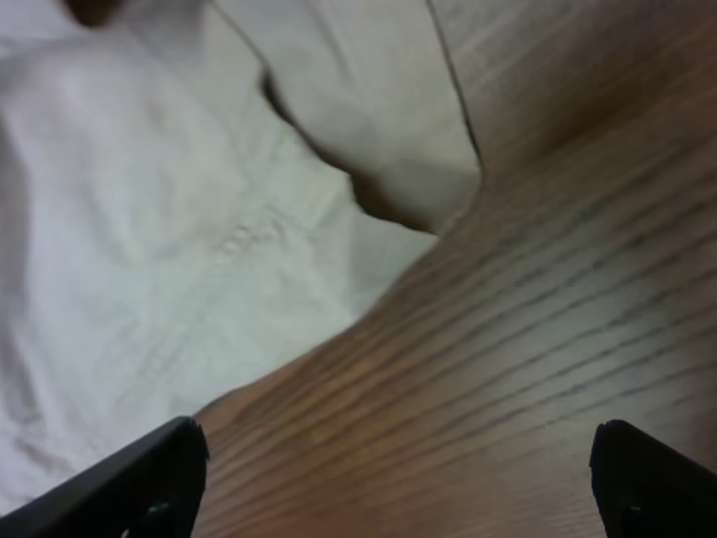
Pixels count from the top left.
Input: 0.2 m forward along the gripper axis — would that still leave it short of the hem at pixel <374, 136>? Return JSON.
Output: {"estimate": false}
